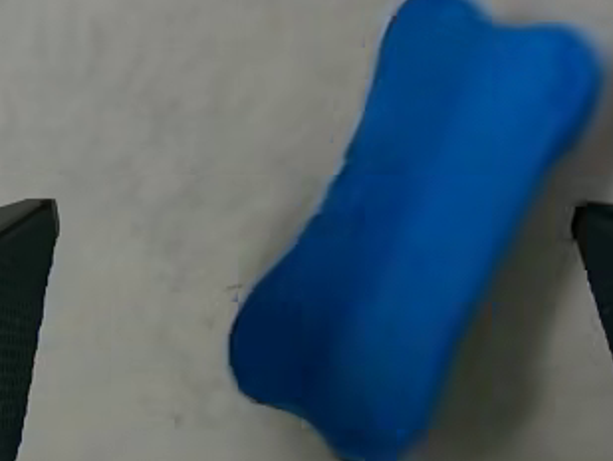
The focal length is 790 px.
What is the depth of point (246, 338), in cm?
11.8
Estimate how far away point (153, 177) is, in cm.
15.4
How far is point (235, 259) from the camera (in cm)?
14.4
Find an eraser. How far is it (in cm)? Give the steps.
Position in the image: (415, 227)
Endpoints: (307, 420), (513, 23)
Apparent size = sqrt((513 - 307)**2 + (420 - 23)**2) = 447 px
Actual size ~ 6.6 cm
Depth = focal length * actual size / apparent size = 790 * 6.6 / 447 = 11.7 cm
